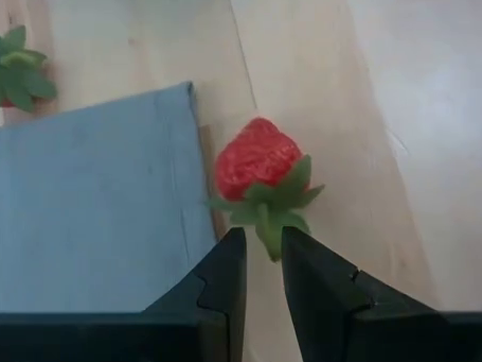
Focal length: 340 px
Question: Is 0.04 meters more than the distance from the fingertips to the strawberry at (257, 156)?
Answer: Yes.

